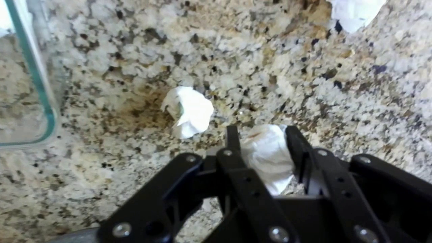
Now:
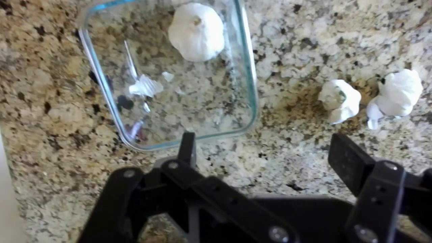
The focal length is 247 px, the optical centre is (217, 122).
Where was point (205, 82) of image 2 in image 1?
[15, 68]
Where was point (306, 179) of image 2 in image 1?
hidden
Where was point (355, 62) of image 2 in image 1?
[214, 68]
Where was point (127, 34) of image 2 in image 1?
out of view
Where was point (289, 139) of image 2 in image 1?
[138, 149]
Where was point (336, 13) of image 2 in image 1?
[187, 2]
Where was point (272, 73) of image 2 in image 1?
[110, 67]
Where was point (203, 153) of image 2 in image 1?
[27, 157]
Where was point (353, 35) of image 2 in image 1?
[210, 33]
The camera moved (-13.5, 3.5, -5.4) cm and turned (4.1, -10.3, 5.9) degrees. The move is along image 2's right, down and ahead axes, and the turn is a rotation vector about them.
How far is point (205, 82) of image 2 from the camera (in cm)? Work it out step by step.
In image 1: (15, 68)
Lens distortion: small
With the camera's turn undone = (15, 68) rotated by (-4.1, 10.3, -5.9) degrees = (79, 108)
Shift in x = 79 − 205 = -126 px
Pixels from centre = 79 − 217 = -138 px
Depth = (focal length × move right − pixels from centre × move ahead) ÷ shift = (247 × (-13.5) − (-138) × (-5.4)) ÷ (-126) = (-3334.5 − 745.2) ÷ (-126) = -4079.7 ÷ (-126) = 32.4 cm
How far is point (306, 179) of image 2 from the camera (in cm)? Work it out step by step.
In image 1: hidden, so can't triangulate
Depth ≈ 37.4 cm
